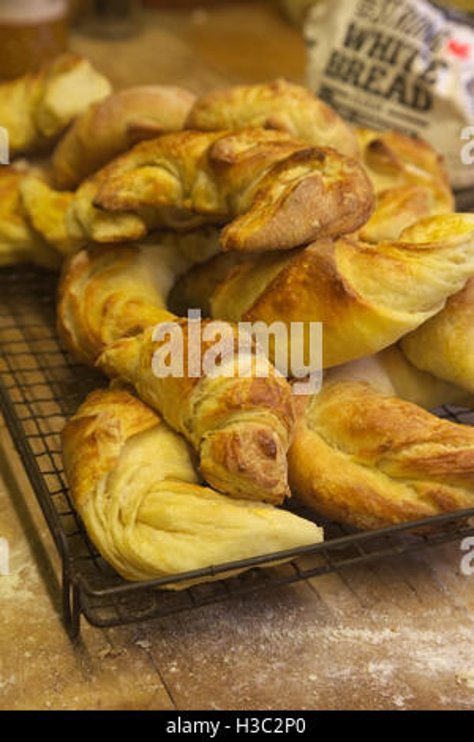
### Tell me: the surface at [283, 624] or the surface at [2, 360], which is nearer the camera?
the surface at [283, 624]

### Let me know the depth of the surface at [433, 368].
roughly 59.0 centimeters

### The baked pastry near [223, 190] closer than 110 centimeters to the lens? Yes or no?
yes

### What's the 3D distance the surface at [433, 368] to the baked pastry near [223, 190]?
roughly 11.9 centimeters

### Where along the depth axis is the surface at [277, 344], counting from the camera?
roughly 57.3 centimeters

